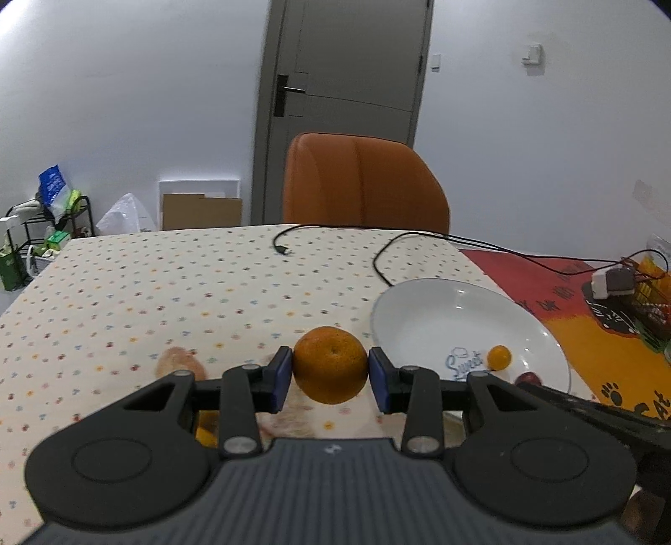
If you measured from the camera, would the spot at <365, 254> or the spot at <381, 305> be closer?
The spot at <381, 305> is closest.

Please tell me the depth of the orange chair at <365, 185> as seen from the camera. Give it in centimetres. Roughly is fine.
70 cm or so.

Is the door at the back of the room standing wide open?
No, it is closed.

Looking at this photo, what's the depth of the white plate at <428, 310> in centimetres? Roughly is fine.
The depth is 32 cm.

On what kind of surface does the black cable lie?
It lies on a table with a pale, patterned covering and a red and orange section at the right.

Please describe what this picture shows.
A black gripper holds an orange fruit above a table with a white dish and a black cable, with a brown chair and a grey door behind it.

